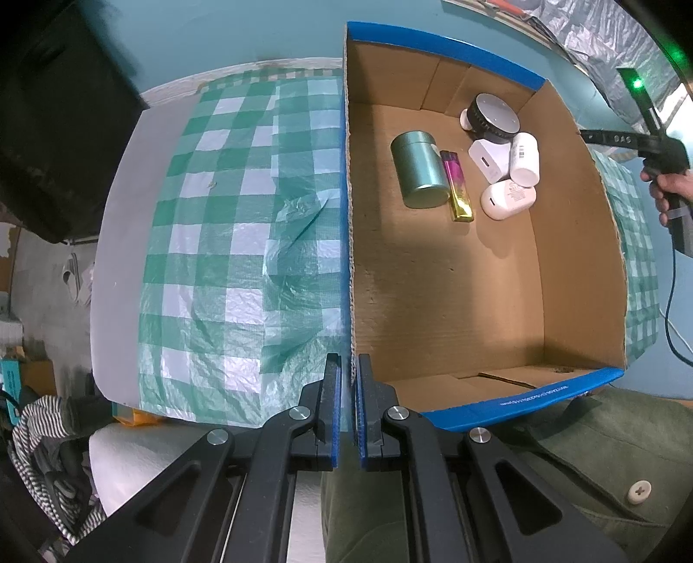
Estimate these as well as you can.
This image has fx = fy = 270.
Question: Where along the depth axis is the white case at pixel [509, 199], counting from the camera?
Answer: 22 cm.

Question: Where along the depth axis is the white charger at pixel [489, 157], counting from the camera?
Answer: 22 cm.

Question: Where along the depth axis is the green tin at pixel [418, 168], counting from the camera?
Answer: 20 cm.

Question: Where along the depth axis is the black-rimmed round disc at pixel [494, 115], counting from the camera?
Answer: 20 cm.

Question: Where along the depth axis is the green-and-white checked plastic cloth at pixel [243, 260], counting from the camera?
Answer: 22 cm.

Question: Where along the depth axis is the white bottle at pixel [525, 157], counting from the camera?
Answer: 19 cm.

